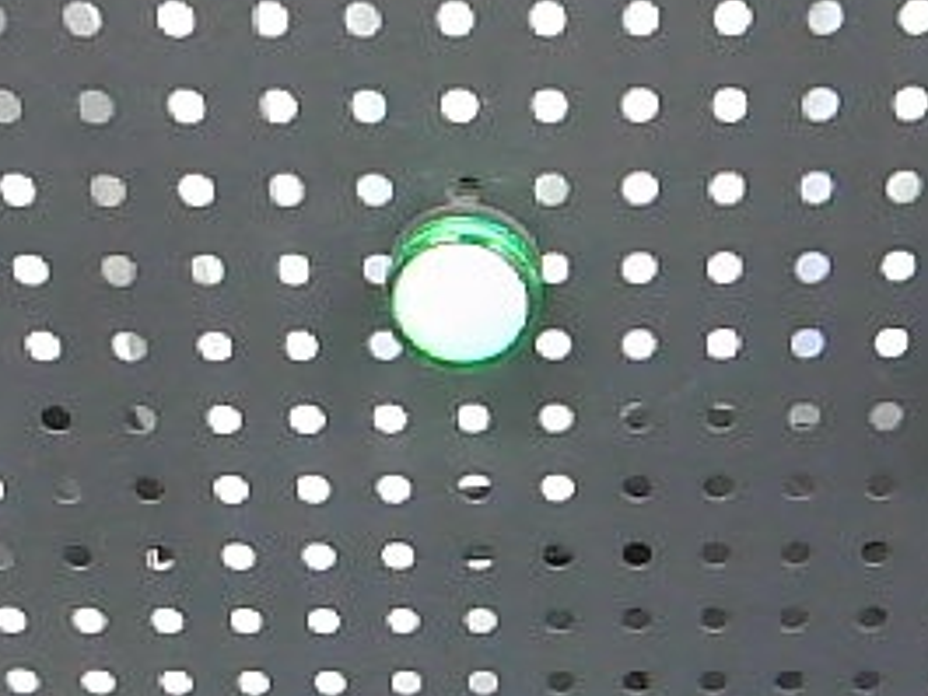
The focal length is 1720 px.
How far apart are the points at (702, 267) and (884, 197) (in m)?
0.04
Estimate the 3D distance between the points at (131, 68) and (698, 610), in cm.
15.2
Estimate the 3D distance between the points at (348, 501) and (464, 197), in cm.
6.8
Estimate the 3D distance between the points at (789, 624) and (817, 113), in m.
0.11
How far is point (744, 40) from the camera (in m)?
0.30
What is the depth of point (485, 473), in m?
0.34
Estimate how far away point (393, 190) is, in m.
0.31
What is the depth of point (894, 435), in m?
0.33
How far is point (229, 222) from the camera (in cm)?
30.9
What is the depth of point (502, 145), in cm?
30.5
